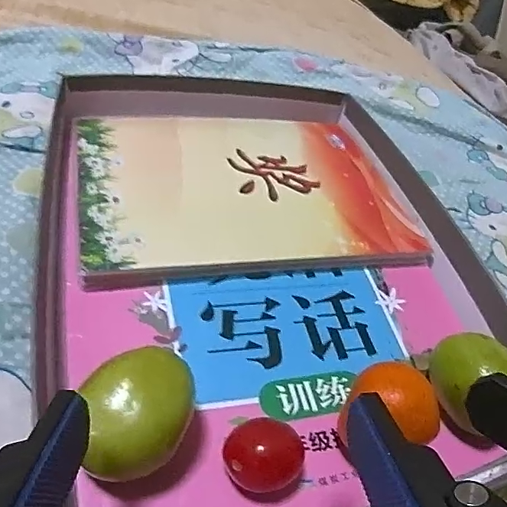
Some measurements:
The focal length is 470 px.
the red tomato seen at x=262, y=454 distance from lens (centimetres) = 15.4
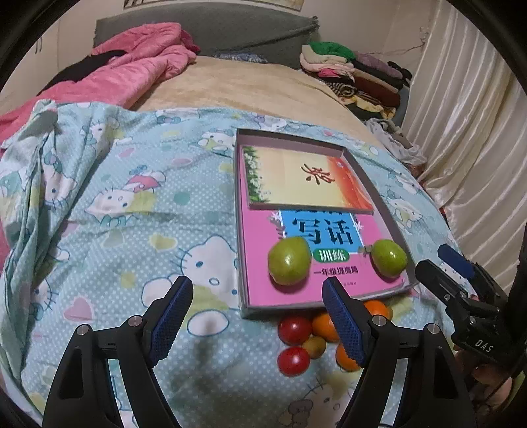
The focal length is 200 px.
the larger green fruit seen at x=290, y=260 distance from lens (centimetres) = 17.3
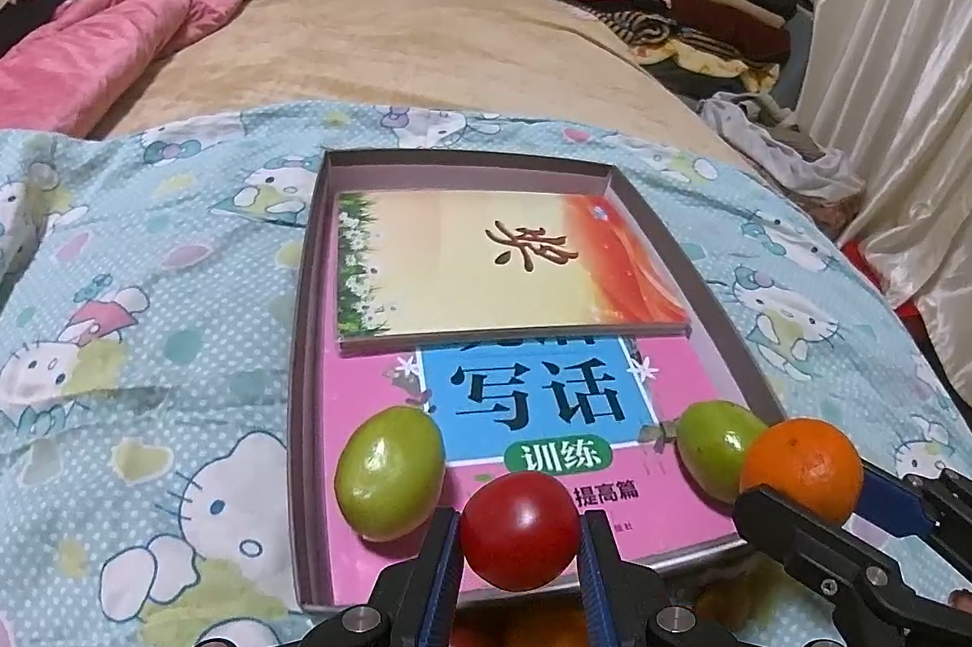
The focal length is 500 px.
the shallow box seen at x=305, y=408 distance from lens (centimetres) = 20.1
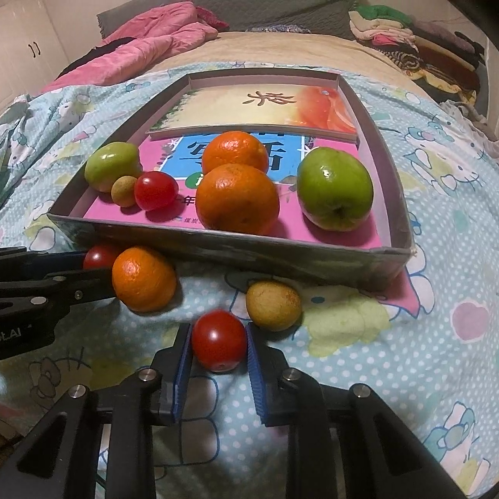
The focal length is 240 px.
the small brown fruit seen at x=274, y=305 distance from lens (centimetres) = 10.3
